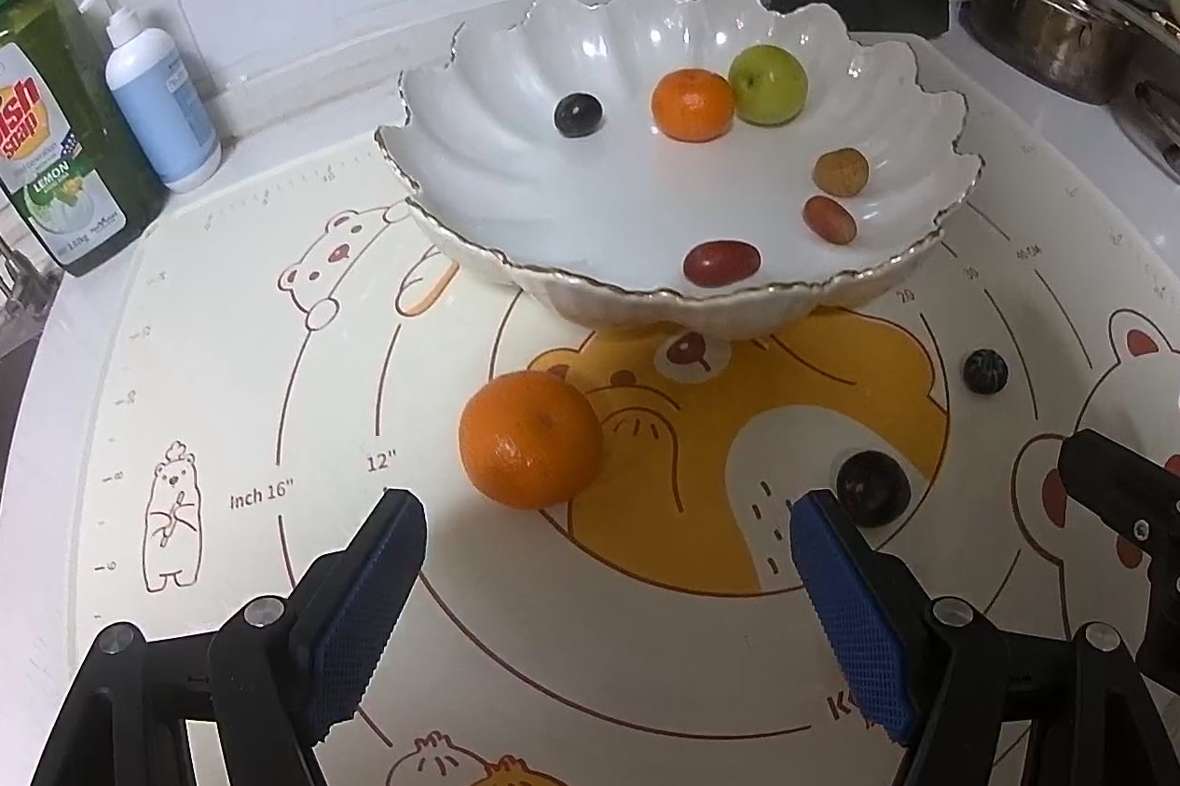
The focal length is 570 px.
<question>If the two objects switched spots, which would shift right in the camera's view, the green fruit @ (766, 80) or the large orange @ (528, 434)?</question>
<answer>The large orange</answer>
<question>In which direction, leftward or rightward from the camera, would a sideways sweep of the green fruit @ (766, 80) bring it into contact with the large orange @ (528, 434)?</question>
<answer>Leftward</answer>
